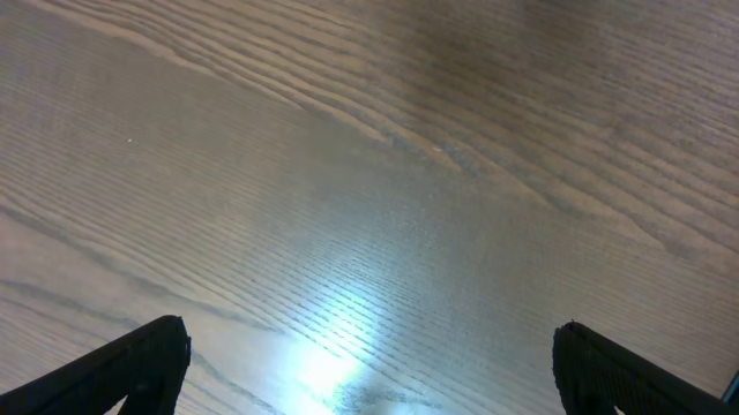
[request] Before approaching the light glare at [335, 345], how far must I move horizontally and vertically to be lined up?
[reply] Left by 0.03 meters, then down by 0.17 meters.
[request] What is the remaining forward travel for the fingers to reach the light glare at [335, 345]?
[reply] 0.16 meters.
